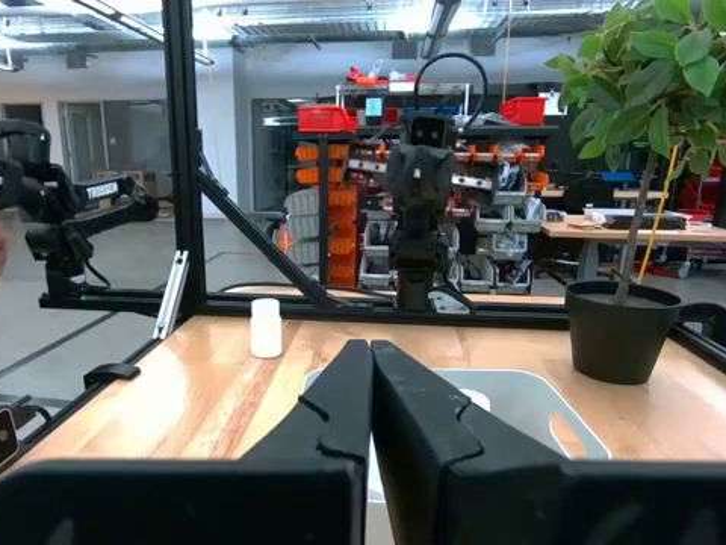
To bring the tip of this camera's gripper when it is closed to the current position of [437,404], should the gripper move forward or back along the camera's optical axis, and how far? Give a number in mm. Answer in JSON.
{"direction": "back", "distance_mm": 36}

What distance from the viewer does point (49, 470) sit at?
0.108 ft

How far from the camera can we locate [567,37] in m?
4.811

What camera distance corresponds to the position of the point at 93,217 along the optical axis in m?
0.822

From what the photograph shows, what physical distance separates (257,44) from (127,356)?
512.5 centimetres

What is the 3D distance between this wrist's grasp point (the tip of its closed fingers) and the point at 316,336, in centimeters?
61.6

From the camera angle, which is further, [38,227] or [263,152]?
[263,152]

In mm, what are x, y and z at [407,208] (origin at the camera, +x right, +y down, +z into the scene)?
(55, -82, 633)

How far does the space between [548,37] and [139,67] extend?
13.404 feet

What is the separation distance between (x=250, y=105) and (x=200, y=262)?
186.34 inches

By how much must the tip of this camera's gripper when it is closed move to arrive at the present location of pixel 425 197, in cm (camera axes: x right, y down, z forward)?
(7.0, -10.5, 46.1)

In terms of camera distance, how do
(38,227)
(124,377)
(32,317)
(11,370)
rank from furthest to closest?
(32,317), (11,370), (38,227), (124,377)

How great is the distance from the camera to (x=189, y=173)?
0.742 meters

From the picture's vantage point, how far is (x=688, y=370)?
0.638m

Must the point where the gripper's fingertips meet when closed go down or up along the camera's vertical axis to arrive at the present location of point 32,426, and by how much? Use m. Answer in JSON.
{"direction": "down", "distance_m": 0.140}

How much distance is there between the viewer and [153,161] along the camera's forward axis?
5.053 m

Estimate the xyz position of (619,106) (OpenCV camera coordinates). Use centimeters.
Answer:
(25.4, -16.5, 51.1)

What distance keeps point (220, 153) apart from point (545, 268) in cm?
353.7

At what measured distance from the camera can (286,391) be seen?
1.802 feet

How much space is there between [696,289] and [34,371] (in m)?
4.255

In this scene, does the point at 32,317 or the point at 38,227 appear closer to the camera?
the point at 38,227

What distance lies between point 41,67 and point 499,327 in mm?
5854

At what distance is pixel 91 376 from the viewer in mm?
555

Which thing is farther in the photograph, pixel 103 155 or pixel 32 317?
pixel 103 155

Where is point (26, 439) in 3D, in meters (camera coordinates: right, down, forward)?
(-0.311, 0.155, 0.423)

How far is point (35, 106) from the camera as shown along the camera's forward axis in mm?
4869

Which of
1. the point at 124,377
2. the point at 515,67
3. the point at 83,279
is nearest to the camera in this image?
the point at 124,377
